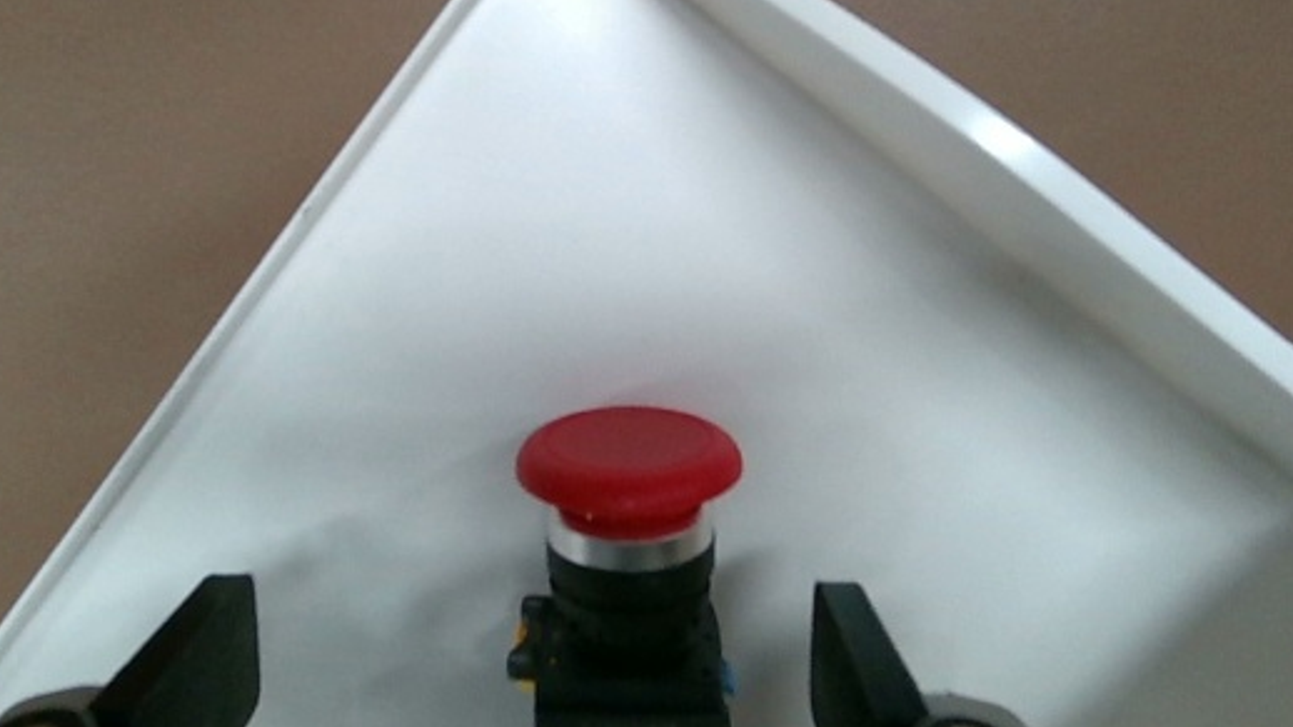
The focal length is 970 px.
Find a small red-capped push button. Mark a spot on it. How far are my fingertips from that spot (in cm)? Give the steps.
Where the fingertips would meet: pixel (544, 608), depth ≈ 16.4 cm
Small red-capped push button: pixel (627, 470), depth ≈ 16.3 cm
Forward = object depth − fingertip depth = 16.3 − 16.4 = -0.1 cm
Right of the fingertips ≈ 1.4 cm
Down from the fingertips ≈ -2.3 cm
Distance = √(forward² + right² + down²) = √((-0.1)² + 1.4² + (-2.3)²) = 2.7 cm
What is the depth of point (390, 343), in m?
0.18
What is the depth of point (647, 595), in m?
0.17
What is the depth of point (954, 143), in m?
0.17
